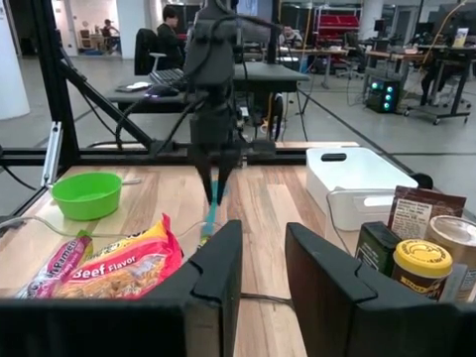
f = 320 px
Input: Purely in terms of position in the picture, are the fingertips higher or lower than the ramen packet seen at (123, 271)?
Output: higher
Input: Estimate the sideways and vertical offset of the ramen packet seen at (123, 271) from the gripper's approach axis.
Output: 10.5cm to the left and 11.0cm down
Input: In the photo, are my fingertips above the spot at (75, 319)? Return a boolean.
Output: true
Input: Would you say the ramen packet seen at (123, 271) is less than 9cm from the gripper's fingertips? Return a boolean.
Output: false
